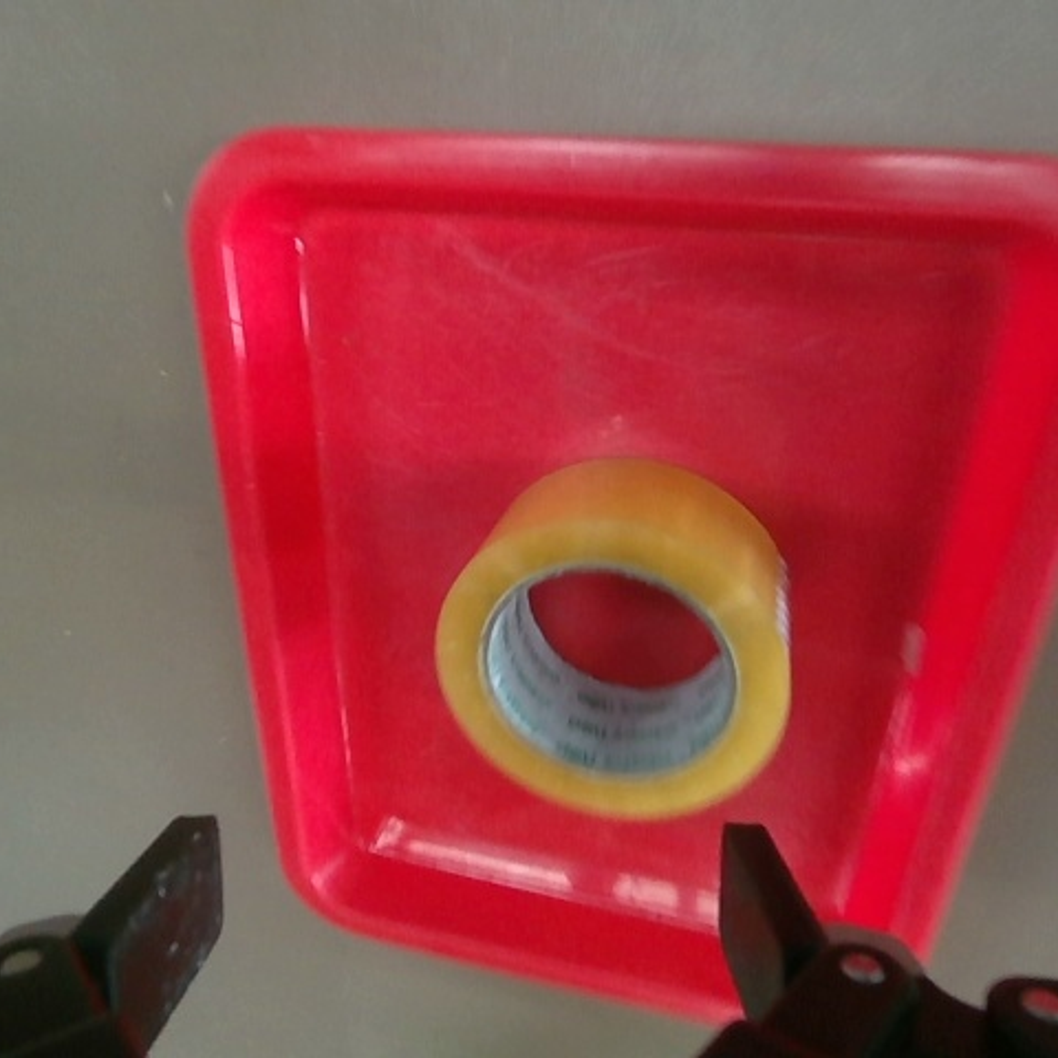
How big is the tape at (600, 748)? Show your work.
Physical size ≈ 12.0 cm
Opposite edges: (612, 459), (612, 814)
Size in the image = 814 - 459 = 355 px
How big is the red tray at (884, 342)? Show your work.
Physical size ≈ 26.6 cm
Opposite edges: (236, 566), (1054, 592)
Size in the image = sqrt((1054 - 236)^2 + (592 - 566)^2) = 818 px
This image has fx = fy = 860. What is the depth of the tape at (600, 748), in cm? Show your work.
Depth = focal length * physical size / size in the image = 860 * 12.0 / 355 = 29.1 cm
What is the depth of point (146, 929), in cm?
12.2
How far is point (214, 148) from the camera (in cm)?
27.5
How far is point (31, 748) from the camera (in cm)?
43.9
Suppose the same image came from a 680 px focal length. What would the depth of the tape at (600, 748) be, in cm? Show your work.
Depth = focal length * physical size / size in the image = 680 * 12.0 / 355 = 23.0 cm
